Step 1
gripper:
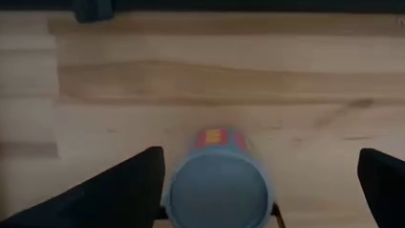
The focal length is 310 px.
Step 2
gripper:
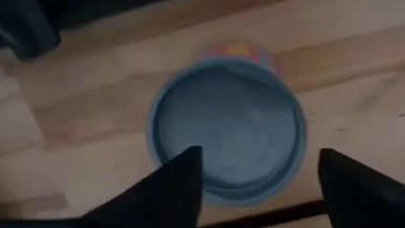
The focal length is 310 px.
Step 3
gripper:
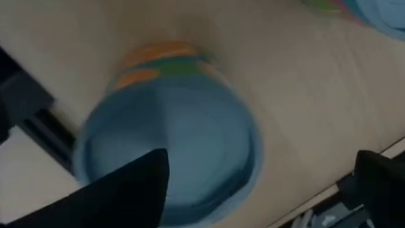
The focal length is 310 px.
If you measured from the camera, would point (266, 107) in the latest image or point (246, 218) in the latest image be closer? Point (266, 107) in the latest image is the nearer one.
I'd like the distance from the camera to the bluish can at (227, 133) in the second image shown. 13.7 cm from the camera.
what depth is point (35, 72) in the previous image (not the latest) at It's roughly 18.5 cm from the lens.
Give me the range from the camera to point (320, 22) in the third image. Maybe 15.6 cm.
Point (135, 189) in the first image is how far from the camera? The depth is 8.5 cm.
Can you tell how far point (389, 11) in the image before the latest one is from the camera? Around 14.5 cm.
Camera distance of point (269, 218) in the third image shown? About 21.3 cm from the camera.
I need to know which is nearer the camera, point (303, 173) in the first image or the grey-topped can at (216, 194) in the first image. It's the grey-topped can at (216, 194) in the first image.
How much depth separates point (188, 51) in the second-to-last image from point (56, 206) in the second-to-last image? Roughly 5.2 cm.
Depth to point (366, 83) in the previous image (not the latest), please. Depth: 15.9 cm.
